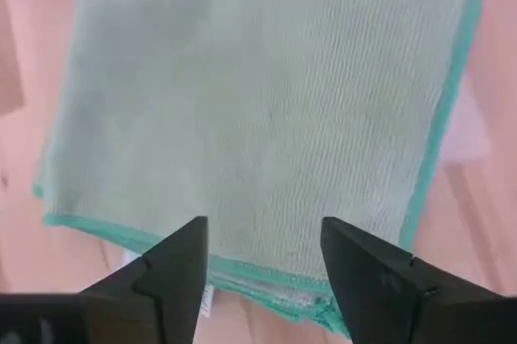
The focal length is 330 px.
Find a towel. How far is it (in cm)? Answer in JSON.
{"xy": [256, 101], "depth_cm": 17.9}
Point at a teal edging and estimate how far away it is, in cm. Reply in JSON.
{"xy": [470, 17], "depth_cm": 14.8}
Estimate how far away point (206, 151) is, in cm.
18.7
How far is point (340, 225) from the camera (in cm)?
9.7
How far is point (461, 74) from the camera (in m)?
0.148
